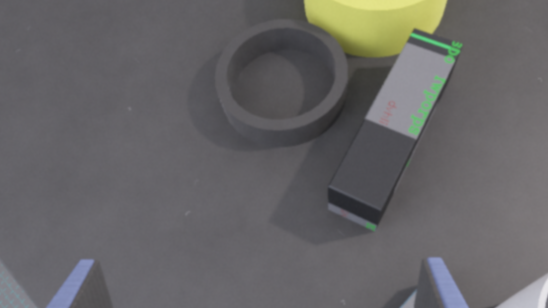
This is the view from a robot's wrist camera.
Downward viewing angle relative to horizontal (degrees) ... 62°
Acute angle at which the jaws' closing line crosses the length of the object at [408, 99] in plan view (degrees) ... 62°
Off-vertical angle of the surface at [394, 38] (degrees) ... 0°
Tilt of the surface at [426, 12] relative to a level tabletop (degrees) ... 90°
